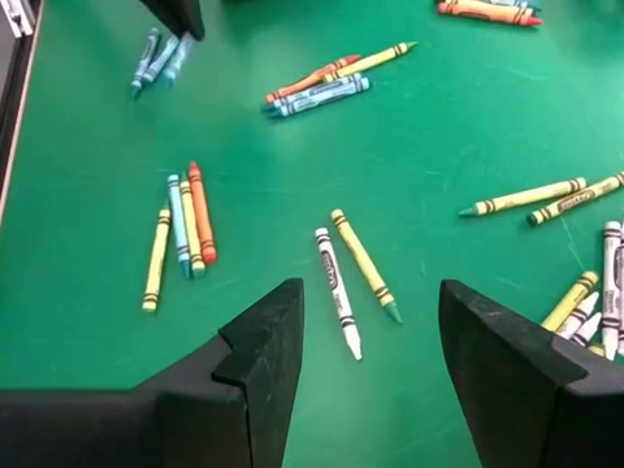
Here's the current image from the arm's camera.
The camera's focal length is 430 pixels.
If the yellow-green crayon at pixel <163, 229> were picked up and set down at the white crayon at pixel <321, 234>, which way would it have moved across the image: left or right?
right
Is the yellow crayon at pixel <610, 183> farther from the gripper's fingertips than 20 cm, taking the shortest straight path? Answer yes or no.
yes
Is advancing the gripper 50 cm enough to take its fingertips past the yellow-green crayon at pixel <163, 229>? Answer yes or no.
yes
